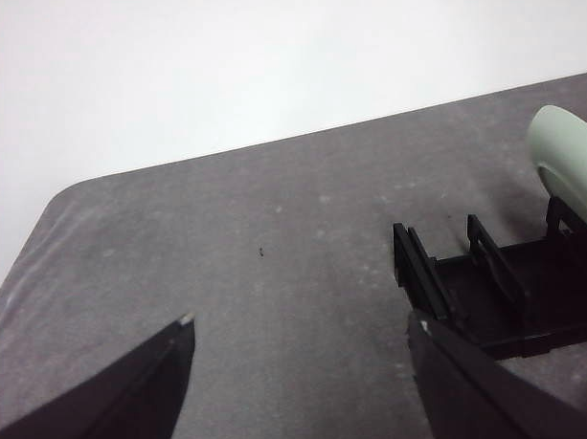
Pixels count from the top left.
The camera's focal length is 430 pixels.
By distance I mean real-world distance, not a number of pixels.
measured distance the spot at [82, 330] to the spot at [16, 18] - 44.9cm
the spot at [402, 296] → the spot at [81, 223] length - 49.1cm
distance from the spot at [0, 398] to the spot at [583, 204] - 56.3cm
